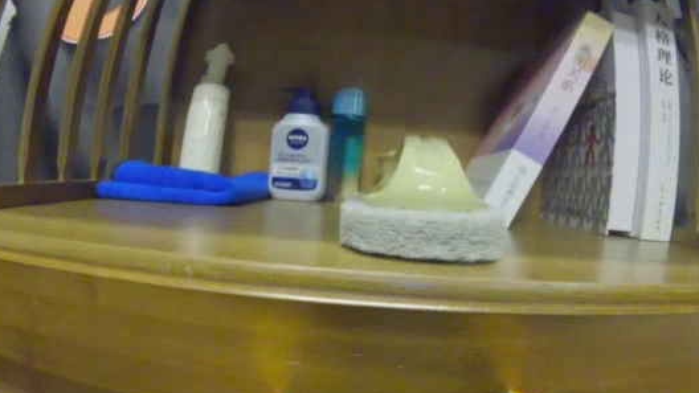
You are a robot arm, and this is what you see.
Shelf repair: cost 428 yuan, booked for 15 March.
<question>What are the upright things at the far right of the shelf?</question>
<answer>Books</answer>
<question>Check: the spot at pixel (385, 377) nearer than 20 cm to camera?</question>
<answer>yes</answer>
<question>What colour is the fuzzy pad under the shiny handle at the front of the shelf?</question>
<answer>Light grey</answer>
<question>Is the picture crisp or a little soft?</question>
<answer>A little soft and blurry</answer>
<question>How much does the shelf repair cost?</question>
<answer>The shelf repair costs 428 yuan.</answer>
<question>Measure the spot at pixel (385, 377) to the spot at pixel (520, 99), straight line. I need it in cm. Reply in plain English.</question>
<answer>Somewhere around 34.7 cm.</answer>
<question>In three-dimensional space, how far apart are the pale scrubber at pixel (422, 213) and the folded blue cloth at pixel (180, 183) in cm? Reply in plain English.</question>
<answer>I get 26.0 cm.</answer>
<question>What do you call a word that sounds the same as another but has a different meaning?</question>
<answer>A homophone</answer>
